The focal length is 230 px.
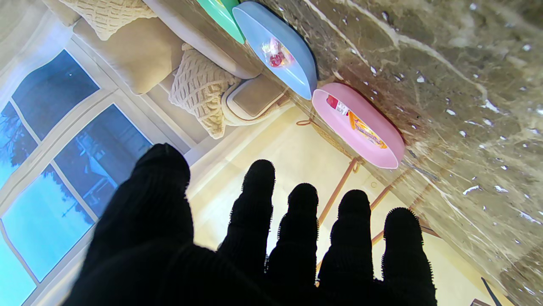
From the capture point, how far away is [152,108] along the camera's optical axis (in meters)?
0.598

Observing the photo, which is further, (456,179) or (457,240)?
(457,240)

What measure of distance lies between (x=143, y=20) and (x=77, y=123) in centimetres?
37.1

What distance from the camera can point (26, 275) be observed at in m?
0.516

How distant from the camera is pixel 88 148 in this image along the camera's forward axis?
56.9cm

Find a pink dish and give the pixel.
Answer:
(384, 154)

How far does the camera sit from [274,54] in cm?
29.7

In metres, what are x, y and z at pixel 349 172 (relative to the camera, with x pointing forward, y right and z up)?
(0.596, 0.193, -0.041)

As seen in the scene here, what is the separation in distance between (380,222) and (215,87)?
52.5 cm

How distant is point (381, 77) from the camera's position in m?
0.190

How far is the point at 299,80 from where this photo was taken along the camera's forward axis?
302 millimetres

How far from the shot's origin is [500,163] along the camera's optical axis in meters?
0.158

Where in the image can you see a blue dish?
[303,78]

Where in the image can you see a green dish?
[220,14]

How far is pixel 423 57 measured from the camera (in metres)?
0.138

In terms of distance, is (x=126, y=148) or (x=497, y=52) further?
(x=126, y=148)

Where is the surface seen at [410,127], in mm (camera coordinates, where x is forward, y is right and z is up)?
(219, 129, 28)

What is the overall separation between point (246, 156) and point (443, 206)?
1.362 ft

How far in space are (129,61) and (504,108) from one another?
773 mm
